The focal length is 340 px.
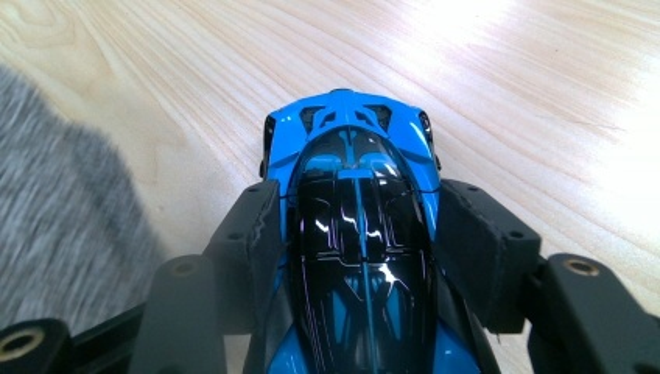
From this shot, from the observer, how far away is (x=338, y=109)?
143mm

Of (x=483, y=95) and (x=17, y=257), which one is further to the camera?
(x=483, y=95)

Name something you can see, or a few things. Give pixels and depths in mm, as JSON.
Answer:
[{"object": "car", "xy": [358, 204], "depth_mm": 101}]

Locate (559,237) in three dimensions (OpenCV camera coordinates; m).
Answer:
(0.091, 0.020, 0.132)

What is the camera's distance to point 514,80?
18.3cm

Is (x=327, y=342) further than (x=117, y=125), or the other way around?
(x=117, y=125)

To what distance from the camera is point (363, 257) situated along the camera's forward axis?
93 millimetres

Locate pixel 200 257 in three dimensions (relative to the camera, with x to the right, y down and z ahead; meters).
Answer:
(-0.025, 0.014, 0.065)

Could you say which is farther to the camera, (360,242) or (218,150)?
(218,150)

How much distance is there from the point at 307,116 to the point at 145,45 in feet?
0.444

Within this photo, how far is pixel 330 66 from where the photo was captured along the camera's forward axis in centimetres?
19.2

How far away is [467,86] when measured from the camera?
18.1 cm

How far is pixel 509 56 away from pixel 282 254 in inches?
7.18

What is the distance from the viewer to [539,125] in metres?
0.165

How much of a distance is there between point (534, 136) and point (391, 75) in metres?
0.078

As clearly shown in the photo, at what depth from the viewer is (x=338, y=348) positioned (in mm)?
85

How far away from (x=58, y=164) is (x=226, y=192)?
84 mm

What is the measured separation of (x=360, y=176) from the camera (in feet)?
0.349
